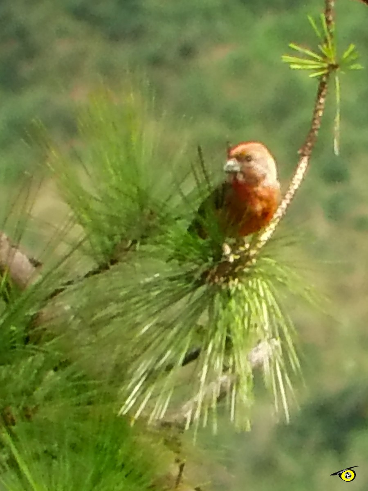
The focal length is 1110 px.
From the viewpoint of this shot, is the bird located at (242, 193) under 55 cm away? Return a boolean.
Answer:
false
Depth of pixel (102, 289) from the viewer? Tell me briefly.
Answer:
Pixel (102, 289) sits about 91.5 cm away.
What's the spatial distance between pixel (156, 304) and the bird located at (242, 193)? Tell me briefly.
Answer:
Around 13.3 cm.
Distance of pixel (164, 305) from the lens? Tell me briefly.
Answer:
Pixel (164, 305) sits about 86.1 cm away.
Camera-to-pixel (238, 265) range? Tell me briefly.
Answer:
Around 84.5 cm.
